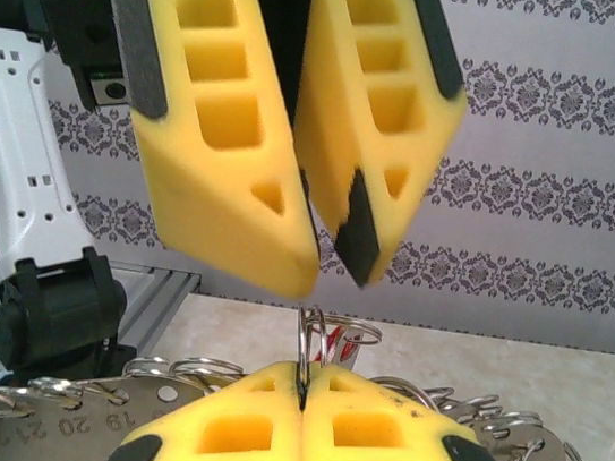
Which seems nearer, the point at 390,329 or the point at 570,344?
the point at 390,329

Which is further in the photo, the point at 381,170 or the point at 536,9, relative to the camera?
the point at 536,9

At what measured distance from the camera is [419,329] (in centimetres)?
63.8

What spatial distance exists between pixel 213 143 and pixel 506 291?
2.304 ft

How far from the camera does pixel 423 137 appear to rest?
3.29 inches

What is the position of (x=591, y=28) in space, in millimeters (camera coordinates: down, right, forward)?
(-263, 371, 573)

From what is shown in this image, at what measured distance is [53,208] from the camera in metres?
0.348

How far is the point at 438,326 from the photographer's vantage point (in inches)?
28.10

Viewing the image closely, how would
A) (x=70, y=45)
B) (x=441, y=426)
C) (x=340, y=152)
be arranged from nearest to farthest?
(x=441, y=426), (x=340, y=152), (x=70, y=45)

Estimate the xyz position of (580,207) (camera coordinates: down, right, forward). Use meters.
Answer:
(-0.033, 0.399, 0.649)

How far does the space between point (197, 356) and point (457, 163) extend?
1.418 ft

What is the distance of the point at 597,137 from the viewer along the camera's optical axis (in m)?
0.617

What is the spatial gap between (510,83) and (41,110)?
0.557m

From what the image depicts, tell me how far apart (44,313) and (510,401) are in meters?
0.481

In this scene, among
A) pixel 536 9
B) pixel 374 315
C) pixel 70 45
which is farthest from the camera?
pixel 374 315

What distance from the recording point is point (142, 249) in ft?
2.250

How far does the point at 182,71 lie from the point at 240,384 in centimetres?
5.6

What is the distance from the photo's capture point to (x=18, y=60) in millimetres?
350

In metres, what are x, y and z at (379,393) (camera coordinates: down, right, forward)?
(0.028, 0.012, 0.076)

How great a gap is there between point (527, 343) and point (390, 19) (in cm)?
65.8

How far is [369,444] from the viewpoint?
0.244 feet

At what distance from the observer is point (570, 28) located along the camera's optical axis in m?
0.574

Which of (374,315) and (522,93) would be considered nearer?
(522,93)
